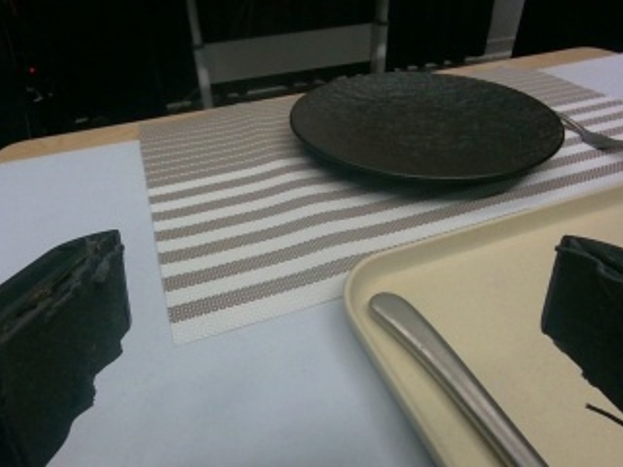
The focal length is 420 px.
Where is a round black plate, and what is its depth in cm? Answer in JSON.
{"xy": [423, 121], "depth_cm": 36.3}
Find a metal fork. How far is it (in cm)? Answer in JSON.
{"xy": [590, 133], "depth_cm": 34.7}
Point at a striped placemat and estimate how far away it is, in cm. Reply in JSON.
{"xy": [254, 224], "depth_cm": 26.7}
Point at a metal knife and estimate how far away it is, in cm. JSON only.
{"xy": [452, 374], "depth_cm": 17.0}
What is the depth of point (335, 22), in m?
1.73
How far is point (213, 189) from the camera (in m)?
0.30
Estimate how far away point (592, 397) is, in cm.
16.4
